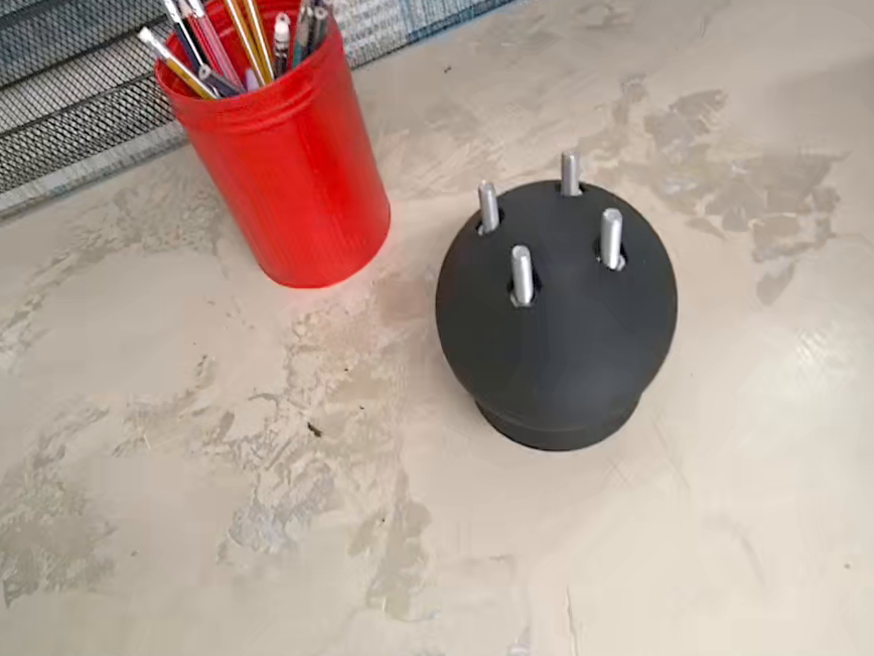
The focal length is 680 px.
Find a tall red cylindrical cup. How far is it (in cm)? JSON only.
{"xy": [278, 140], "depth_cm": 37.5}
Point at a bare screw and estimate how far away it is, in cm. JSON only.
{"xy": [520, 254], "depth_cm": 27.7}
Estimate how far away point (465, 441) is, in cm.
38.2
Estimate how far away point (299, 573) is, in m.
0.364
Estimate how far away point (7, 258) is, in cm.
57.5
